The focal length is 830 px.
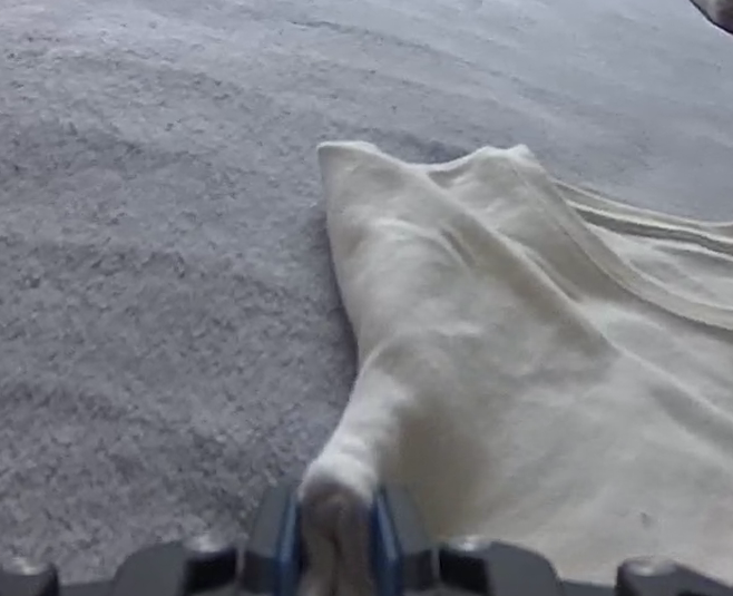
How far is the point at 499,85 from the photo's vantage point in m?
0.421

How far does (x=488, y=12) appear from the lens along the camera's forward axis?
0.545 metres

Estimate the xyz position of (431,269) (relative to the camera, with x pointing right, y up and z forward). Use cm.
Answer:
(1.8, 0.8, 22.5)

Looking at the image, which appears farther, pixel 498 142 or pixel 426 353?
pixel 498 142

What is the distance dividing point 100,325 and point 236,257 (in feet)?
0.169

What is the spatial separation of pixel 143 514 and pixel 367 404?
5.2 centimetres

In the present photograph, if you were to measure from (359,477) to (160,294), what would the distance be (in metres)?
0.084

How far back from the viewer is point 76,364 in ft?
0.596

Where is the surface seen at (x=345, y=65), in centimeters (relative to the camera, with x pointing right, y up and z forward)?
(-0.9, 10.9, 37.9)

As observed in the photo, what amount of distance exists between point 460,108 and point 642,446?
210 mm

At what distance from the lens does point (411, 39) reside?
0.438 metres

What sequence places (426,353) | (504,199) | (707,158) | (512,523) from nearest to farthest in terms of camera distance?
1. (512,523)
2. (426,353)
3. (504,199)
4. (707,158)

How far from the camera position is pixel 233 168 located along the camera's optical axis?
0.271m

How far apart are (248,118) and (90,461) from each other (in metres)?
0.175

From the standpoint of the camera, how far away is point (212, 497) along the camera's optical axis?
16.5 centimetres

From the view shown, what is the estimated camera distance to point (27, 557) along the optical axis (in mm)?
140

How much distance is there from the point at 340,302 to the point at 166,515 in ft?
0.295

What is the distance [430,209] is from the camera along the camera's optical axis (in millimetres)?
245

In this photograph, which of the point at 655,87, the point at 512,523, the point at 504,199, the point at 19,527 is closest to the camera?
the point at 19,527

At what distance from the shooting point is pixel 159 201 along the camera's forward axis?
24.3cm

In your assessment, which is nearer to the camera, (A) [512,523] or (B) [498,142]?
(A) [512,523]

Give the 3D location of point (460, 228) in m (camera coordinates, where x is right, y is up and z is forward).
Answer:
(0.028, 0.020, 0.244)

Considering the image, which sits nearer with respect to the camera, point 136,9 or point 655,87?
point 136,9
